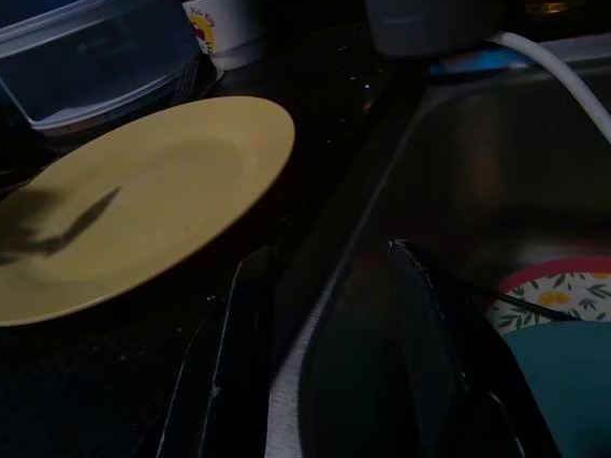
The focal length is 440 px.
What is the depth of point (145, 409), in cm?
14.9
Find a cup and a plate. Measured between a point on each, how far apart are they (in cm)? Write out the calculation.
Cup: at (223, 15), depth ≈ 45.6 cm
Plate: at (143, 195), depth ≈ 28.3 cm
Gap in the image plane ≈ 18.9 cm
Depth gap = 45.6 − 28.3 = 17.3 cm
Distance = √(gap in the image plane² + depth gap²) = √(18.9² + 17.3²) = 25.6 cm
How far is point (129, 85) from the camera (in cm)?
48.1
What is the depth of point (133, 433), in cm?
14.1
